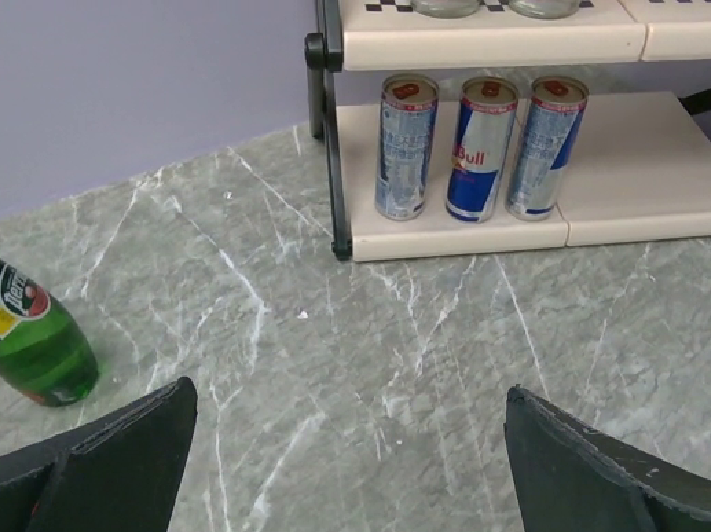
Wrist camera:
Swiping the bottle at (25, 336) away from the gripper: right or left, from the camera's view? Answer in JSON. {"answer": "left"}
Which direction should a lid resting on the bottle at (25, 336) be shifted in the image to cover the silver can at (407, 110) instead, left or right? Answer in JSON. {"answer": "right"}
